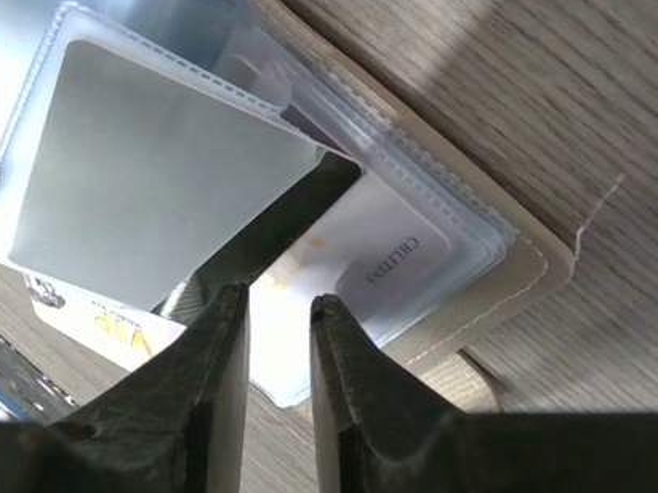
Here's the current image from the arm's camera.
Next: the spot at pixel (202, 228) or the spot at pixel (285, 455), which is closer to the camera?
spot at pixel (202, 228)

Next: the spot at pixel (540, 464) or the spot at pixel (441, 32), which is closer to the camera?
spot at pixel (540, 464)

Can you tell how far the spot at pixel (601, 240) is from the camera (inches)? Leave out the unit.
4.8

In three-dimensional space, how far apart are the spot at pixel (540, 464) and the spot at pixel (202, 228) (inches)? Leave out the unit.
4.3

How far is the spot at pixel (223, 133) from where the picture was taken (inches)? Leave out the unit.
4.6

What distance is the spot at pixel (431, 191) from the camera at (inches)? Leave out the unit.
4.9

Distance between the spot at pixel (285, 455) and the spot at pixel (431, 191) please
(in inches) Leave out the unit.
5.3

